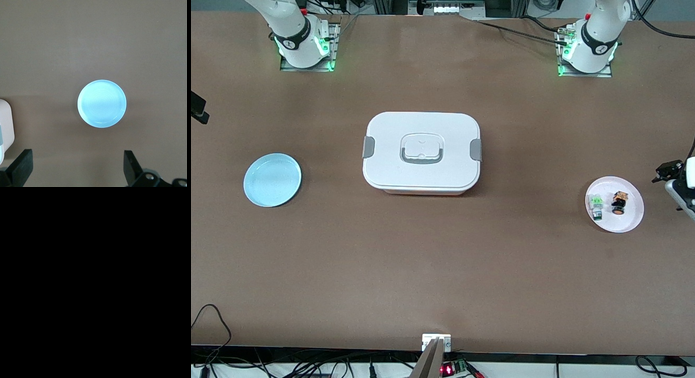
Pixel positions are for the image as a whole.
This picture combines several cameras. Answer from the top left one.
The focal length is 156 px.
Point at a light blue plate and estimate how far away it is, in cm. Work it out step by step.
Pixel: (101, 103)
Endpoints: (84, 121), (119, 86)
Size in the image = √((119 − 84)² + (121 − 86)²) = 49 px
True size ≈ 18.6 cm
Distance = focal length × true size ÷ size in the image = 156 × 18.6 ÷ 49 = 59.2 cm
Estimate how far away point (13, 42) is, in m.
0.576
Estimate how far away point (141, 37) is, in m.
0.571
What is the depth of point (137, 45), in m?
0.575
